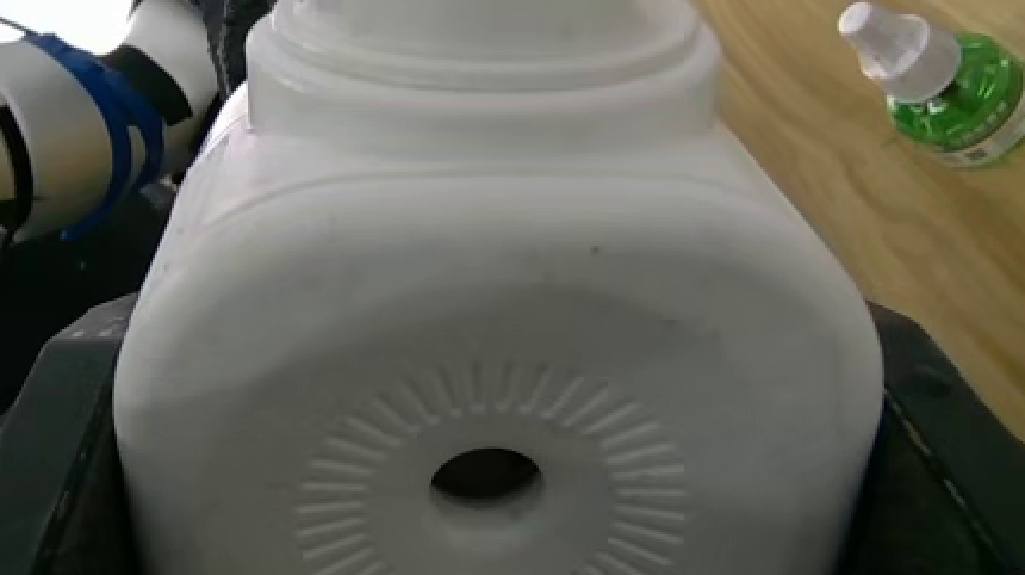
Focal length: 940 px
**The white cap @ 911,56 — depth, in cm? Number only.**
33.5

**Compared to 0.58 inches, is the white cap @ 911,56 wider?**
yes

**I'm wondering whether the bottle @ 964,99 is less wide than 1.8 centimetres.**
no

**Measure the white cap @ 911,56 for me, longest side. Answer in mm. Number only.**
47

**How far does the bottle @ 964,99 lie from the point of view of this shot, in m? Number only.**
0.342

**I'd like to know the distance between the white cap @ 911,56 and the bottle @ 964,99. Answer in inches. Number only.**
1.1

